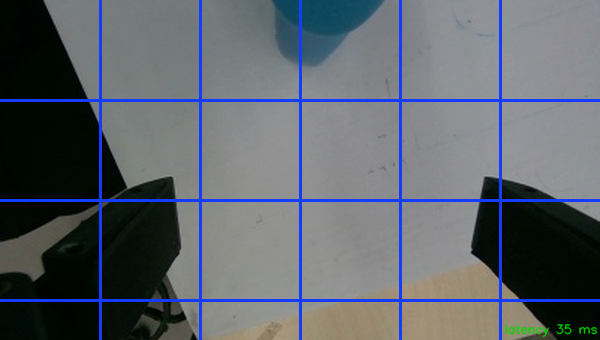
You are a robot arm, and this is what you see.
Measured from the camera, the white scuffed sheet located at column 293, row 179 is 28.3 centimetres away.
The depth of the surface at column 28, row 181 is 37.2 centimetres.
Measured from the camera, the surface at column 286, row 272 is 30.1 centimetres away.
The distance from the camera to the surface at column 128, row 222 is 7.2 centimetres.
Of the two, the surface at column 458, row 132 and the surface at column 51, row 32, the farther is the surface at column 51, row 32.
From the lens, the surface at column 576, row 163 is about 28.4 centimetres away.
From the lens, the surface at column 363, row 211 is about 29.0 centimetres away.
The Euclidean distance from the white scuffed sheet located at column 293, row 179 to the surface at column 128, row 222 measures 21.3 centimetres.
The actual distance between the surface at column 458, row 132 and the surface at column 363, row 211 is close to 10.5 centimetres.
